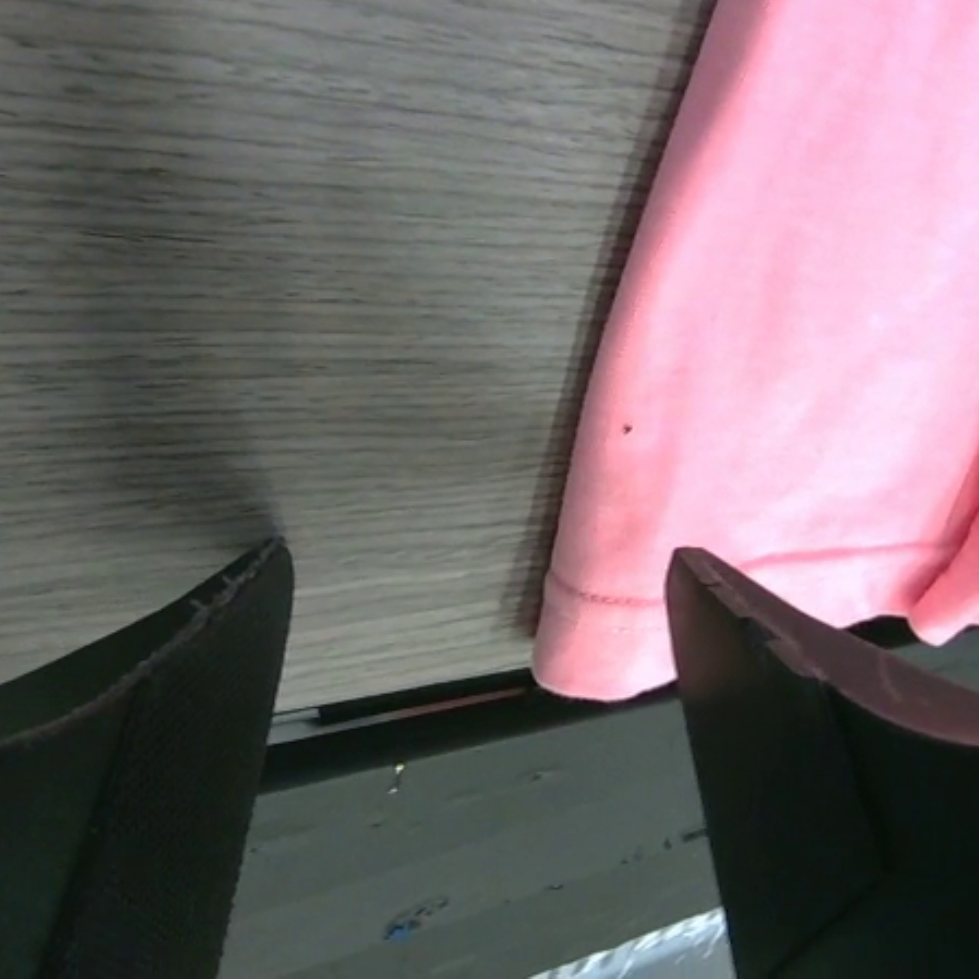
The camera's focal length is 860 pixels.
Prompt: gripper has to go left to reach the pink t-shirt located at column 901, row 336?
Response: No.

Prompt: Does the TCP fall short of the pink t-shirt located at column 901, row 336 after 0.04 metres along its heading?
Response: Yes.

